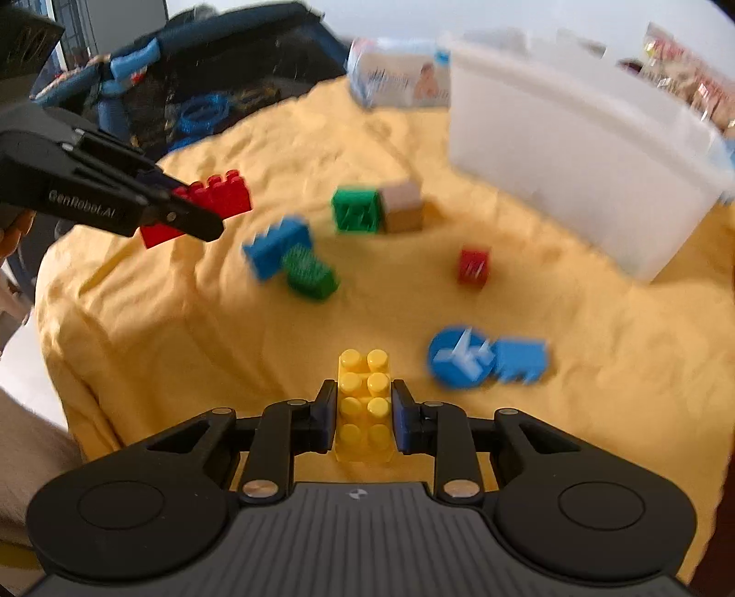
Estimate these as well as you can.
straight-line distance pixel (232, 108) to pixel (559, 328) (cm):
91
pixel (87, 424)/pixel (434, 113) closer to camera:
pixel (87, 424)
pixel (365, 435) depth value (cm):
12
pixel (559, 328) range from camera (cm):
20
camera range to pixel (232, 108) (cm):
75
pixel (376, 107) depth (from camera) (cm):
39
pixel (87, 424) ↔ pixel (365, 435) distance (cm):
16
